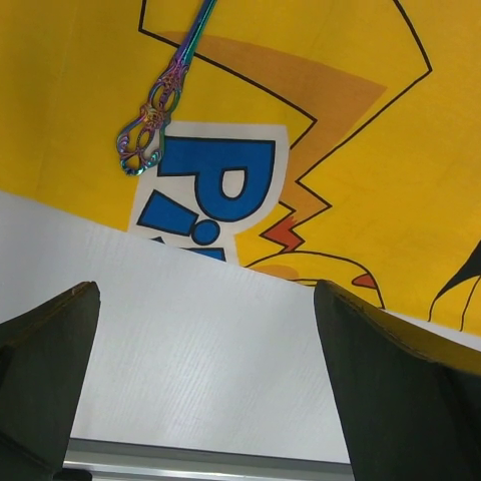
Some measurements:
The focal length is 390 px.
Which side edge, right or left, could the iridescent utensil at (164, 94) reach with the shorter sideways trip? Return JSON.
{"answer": "left"}
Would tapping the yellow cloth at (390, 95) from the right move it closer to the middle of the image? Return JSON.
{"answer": "yes"}
